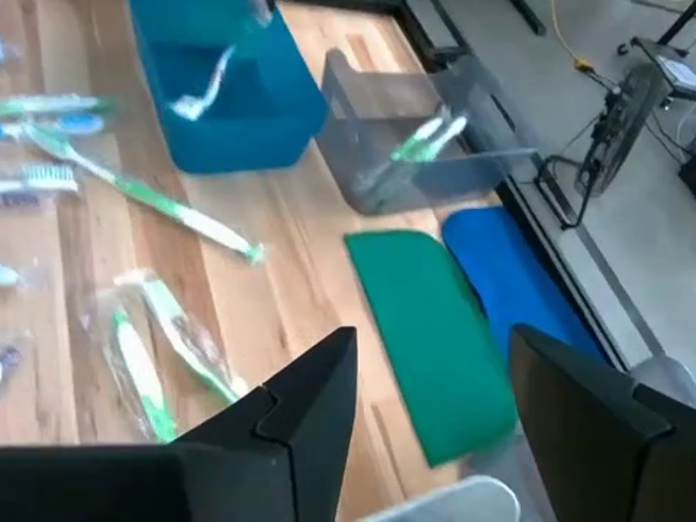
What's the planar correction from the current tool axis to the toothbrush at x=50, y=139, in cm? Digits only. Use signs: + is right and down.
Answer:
(-27.2, -1.8)
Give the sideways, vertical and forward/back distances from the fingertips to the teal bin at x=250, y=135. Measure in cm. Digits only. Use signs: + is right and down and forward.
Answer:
(-12.7, -1.8, +28.3)
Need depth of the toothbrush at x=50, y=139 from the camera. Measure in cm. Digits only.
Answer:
34.8
